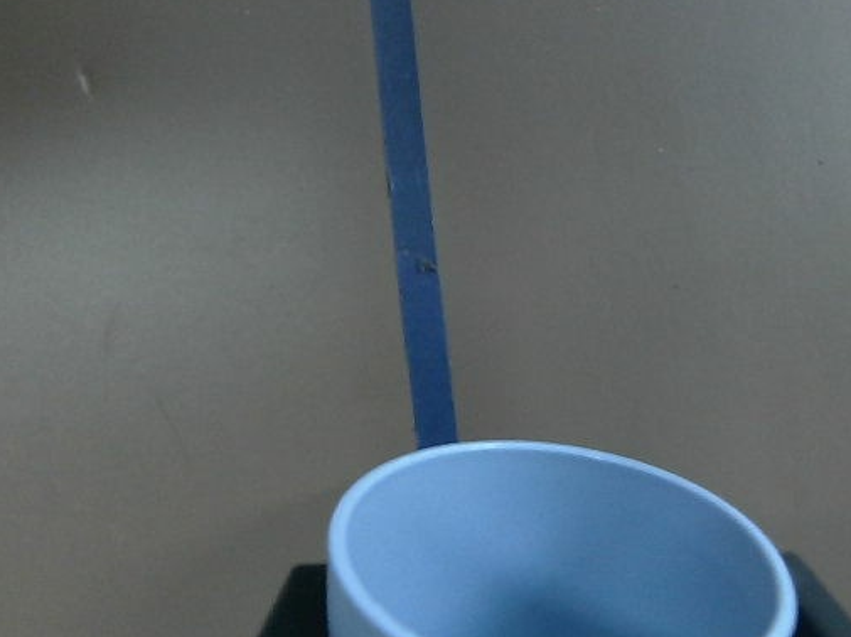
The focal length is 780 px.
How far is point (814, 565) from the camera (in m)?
0.200
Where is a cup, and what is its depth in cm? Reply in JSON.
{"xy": [506, 572], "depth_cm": 17.1}
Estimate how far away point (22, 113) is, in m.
0.184
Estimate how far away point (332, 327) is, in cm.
18.9
